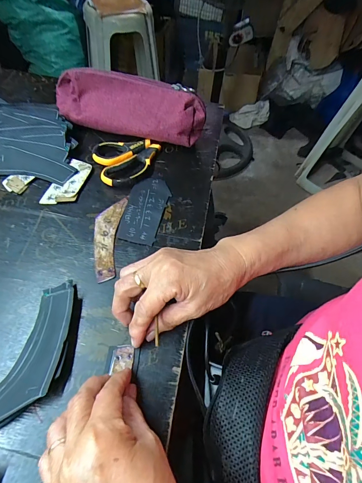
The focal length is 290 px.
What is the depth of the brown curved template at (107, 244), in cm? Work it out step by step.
Endpoints: (112, 204), (99, 283)
True size ≈ 9.9 cm
Size in pixels = √((112 − 99)² + (283 − 204)²) = 80 px
Distance = focal length × true size ÷ size in pixels = 290 × 9.9 ÷ 80 = 35.9 cm
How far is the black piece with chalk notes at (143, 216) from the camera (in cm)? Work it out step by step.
Endpoints: (155, 178), (133, 243)
True size ≈ 9.1 cm
Size in pixels = √((155 − 133)² + (243 − 178)²) = 69 px
Distance = focal length × true size ÷ size in pixels = 290 × 9.1 ÷ 69 = 38.2 cm
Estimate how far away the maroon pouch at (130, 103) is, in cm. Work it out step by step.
Endpoints: (55, 91), (205, 120)
True size ≈ 23.8 cm
Size in pixels = √((205 − 55)² + (120 − 91)²) = 153 px
Distance = focal length × true size ÷ size in pixels = 290 × 23.8 ÷ 153 = 45.1 cm
